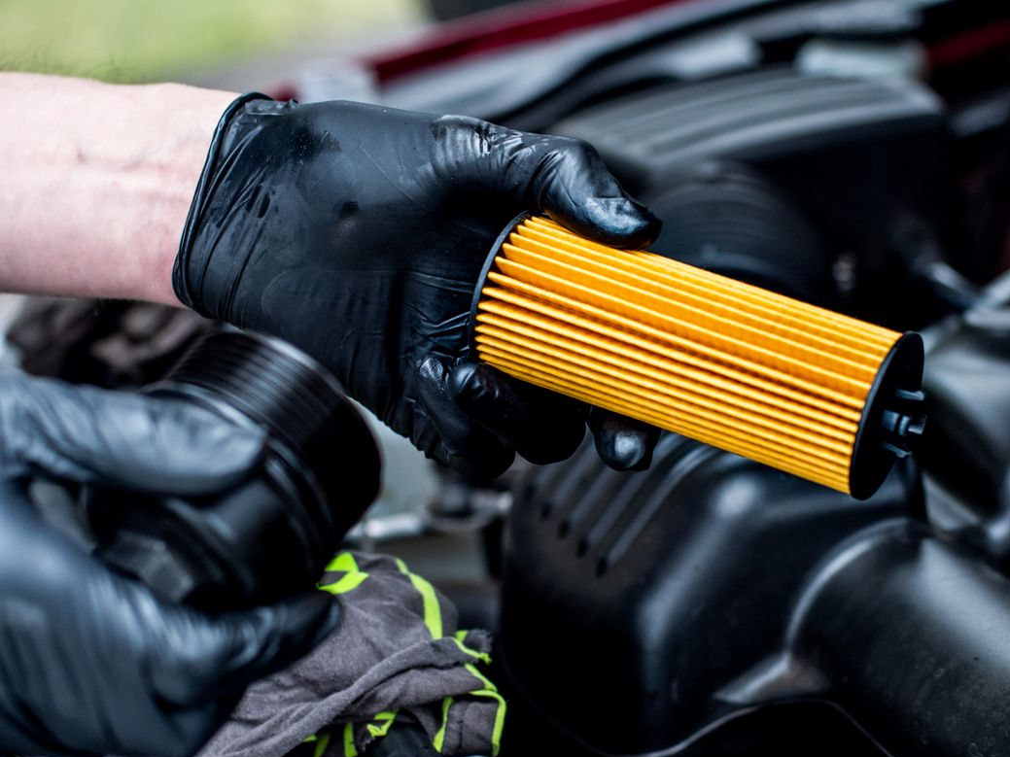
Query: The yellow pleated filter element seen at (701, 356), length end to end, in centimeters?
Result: 13.8 cm
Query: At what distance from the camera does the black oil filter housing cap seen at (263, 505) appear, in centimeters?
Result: 47.4 cm
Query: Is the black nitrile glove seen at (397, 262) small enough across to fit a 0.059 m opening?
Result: no
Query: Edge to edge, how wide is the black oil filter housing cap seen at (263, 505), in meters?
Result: 0.079 m
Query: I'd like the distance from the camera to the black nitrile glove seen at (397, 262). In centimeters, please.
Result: 57.9 cm
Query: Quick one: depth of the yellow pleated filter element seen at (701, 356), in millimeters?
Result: 512 mm
